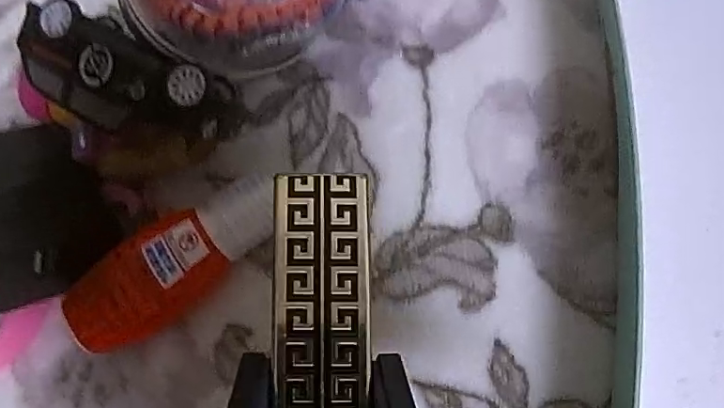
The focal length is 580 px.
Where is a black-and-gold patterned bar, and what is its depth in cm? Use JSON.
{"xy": [323, 328], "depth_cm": 11.3}
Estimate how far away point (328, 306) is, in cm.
11.4
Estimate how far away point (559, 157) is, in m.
0.158
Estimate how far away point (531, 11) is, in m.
0.174
